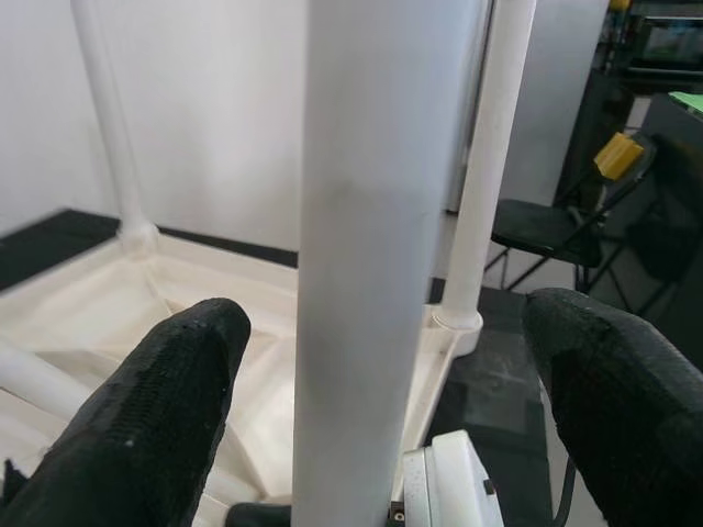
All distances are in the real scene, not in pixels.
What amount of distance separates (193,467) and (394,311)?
0.050 m

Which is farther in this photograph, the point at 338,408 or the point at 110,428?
the point at 338,408

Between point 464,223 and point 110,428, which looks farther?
point 464,223

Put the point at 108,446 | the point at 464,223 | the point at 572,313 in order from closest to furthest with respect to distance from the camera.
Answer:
the point at 108,446
the point at 572,313
the point at 464,223

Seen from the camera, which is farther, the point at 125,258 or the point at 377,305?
the point at 125,258

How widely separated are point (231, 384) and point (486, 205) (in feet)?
1.368

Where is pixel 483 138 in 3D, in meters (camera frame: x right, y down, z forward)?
(0.131, -0.120, 0.444)

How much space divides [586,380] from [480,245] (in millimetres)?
422

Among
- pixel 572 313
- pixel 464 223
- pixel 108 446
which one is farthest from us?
pixel 464 223

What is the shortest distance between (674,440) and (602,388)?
13 millimetres

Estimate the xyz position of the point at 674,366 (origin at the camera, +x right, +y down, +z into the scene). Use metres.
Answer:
(0.047, 0.016, 0.065)

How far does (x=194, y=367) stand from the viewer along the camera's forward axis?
74 mm

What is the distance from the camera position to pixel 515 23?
393 mm

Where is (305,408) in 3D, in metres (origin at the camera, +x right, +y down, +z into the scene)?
(-0.011, 0.036, 0.106)

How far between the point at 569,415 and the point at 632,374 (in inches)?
0.67

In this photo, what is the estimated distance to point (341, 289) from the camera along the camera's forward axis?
0.317 feet

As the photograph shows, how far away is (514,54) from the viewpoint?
40.5cm

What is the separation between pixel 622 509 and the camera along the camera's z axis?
0.218ft

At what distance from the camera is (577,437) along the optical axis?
76 mm

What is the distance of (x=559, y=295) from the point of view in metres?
0.092

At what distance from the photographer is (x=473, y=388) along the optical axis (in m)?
0.471

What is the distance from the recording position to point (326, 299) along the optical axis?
0.322 ft

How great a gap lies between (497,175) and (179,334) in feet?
1.427
